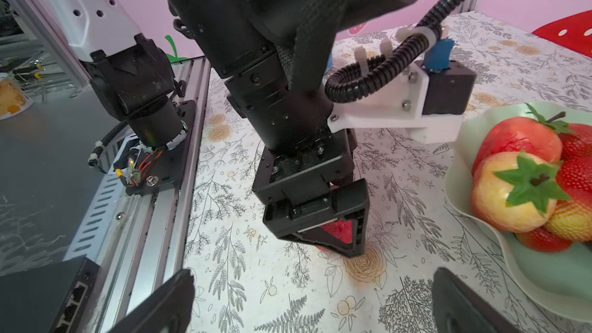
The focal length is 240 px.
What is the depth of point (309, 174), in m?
0.145
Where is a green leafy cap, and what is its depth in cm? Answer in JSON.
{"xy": [532, 178], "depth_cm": 17.3}
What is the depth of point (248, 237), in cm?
27.0
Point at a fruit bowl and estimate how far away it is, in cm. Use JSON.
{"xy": [566, 281], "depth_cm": 20.4}
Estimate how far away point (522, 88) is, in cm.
40.2
